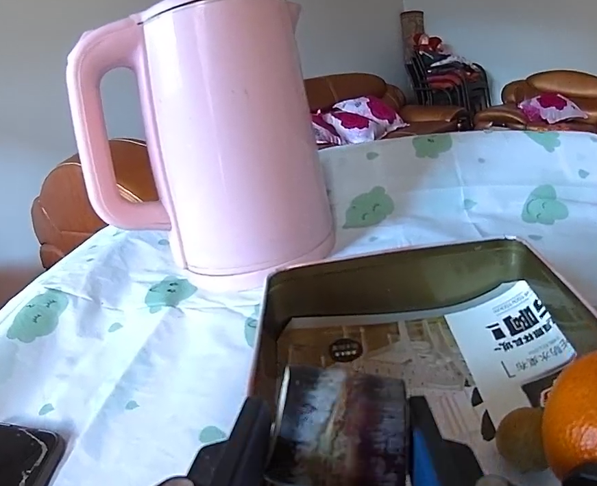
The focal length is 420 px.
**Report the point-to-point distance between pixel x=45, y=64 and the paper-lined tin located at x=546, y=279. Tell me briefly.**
Estimated: 248.0 cm.

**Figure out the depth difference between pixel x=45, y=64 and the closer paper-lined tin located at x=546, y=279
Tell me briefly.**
About 166.5 cm further away.

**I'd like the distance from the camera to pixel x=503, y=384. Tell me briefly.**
Depth: 17.5 cm.

